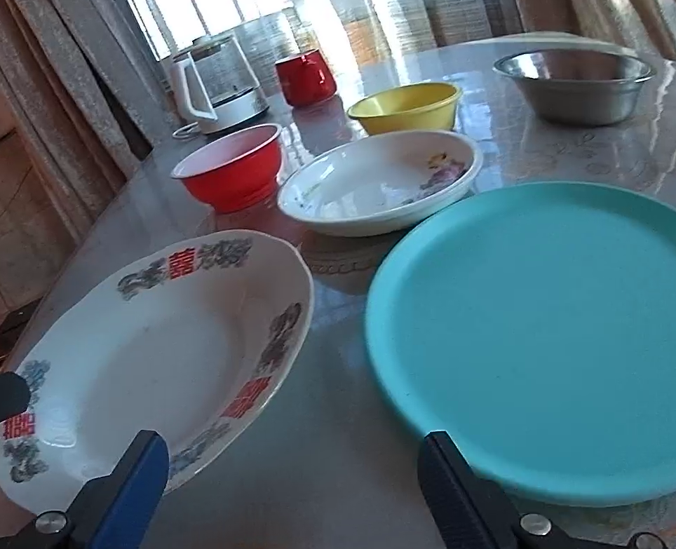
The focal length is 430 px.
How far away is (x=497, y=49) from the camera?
731mm

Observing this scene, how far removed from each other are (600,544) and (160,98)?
1.238 metres

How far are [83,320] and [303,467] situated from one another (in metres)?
0.188

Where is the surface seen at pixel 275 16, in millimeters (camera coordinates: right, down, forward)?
(-157, -752, 1080)

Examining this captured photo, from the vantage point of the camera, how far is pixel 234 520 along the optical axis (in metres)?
0.145

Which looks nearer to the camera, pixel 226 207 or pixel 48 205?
pixel 226 207

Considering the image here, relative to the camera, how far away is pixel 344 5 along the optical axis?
102.1 centimetres

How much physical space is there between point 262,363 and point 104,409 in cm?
11.2

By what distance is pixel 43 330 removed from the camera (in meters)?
0.339

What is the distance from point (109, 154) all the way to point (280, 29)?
60.5 cm

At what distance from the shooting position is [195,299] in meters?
0.257

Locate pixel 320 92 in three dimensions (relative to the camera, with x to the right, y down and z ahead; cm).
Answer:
(-2.2, -29.5, 65.8)

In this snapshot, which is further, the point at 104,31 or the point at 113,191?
the point at 113,191

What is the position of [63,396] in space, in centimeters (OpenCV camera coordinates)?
(-16.2, 7.0, 21.1)

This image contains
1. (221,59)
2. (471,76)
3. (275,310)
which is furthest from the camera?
(221,59)

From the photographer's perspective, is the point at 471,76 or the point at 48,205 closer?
the point at 471,76

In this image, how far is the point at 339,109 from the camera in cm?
60.1

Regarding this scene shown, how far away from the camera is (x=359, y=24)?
3.427ft

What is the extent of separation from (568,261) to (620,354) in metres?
0.066

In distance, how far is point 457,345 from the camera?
185 millimetres

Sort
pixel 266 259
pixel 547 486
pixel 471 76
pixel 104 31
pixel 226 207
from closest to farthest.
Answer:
pixel 547 486 → pixel 266 259 → pixel 226 207 → pixel 471 76 → pixel 104 31

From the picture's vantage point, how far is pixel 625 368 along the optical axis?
0.146 metres

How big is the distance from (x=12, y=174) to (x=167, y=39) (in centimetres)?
72.0
